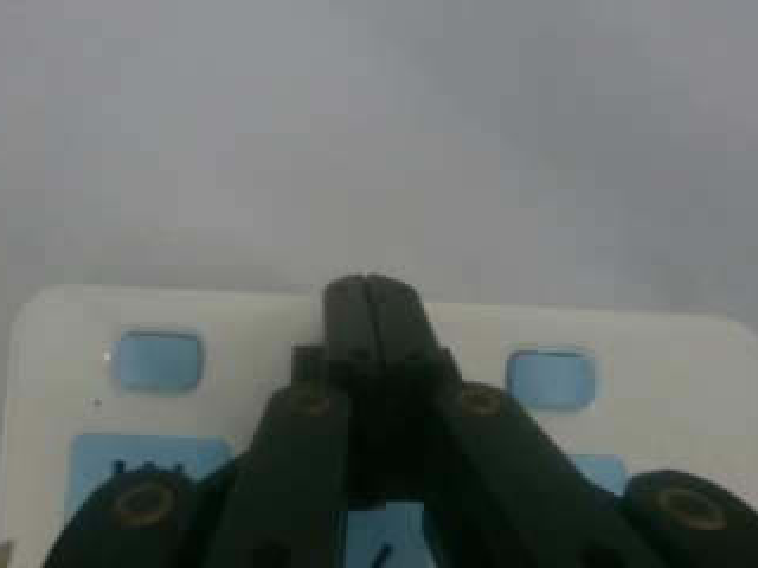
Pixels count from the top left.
Can you estimate how wide the switch actually is?
=> 1.2 cm
What distance separates the switch from the camera?
=> 10.8 cm
Along the viewing direction, how far away is the strip?
=> 11.2 cm
How long is the switch at its longest point?
=> 1.9 cm
